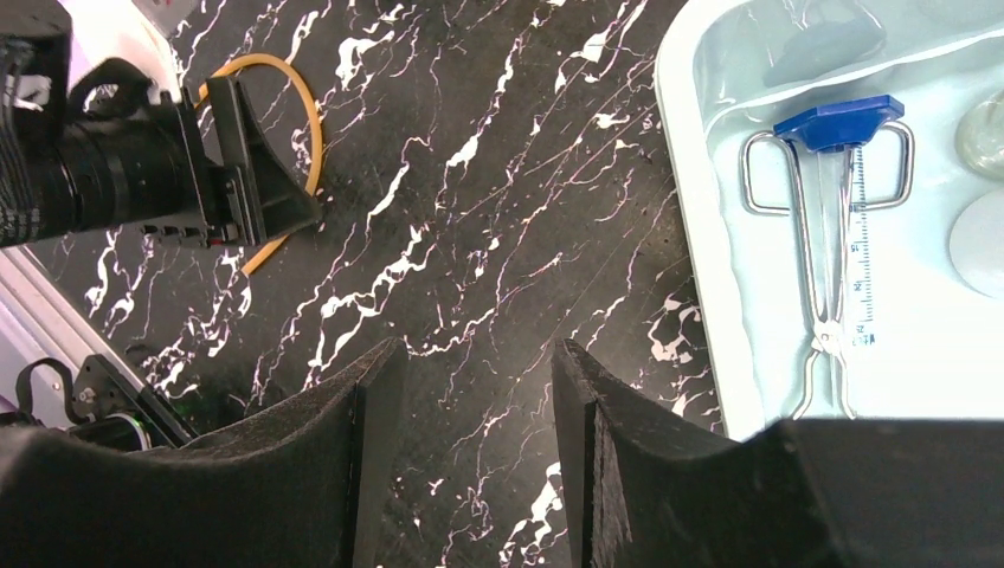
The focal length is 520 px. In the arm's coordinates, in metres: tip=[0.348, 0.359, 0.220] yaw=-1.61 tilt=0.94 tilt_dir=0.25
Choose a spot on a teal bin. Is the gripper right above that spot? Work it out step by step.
Teal bin: at (699, 236)
Going straight down, the gripper lands at: (599, 318)
Gap right in the picture ~ 0.061 m
Gap up in the picture ~ 0.036 m
Picture right, in the arm's axes = (cos(yaw), sin(yaw)) = (cos(-1.61), sin(-1.61)) = (-0.039, -0.999)
Picture up, in the arm's axes = (-sin(yaw), cos(yaw)) = (0.999, -0.039)
Move = gap right * picture right + gap up * picture up = 0.061 * (-0.039, -0.999) + 0.036 * (0.999, -0.039) = (0.034, -0.062) m
Goal = tip + move = (0.348, 0.359) + (0.034, -0.062) = (0.382, 0.297) m
Length of the move = sqrt(0.034**2 + (-0.062)**2) = 0.071 m
Lined up (within 0.02 m)? 0.071 >= 0.02, so no
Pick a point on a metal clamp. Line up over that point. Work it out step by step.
Metal clamp: at (829, 336)
Going straight down, the gripper lands at: (599, 318)
Gap right in the picture ~ 0.130 m
Gap up in the picture ~ -0.009 m
Picture right, in the arm's axes = (cos(yaw), sin(yaw)) = (cos(-1.61), sin(-1.61)) = (-0.039, -0.999)
Picture up, in the arm's axes = (-sin(yaw), cos(yaw)) = (0.999, -0.039)
Move = gap right * picture right + gap up * picture up = 0.130 * (-0.039, -0.999) + (-0.009) * (0.999, -0.039) = (-0.014, -0.130) m
Goal = tip + move = (0.348, 0.359) + (-0.014, -0.130) = (0.334, 0.229) m
Length of the move = sqrt((-0.014)**2 + (-0.130)**2) = 0.131 m
Lined up already (within 0.02 m)? 0.131 >= 0.02, so no
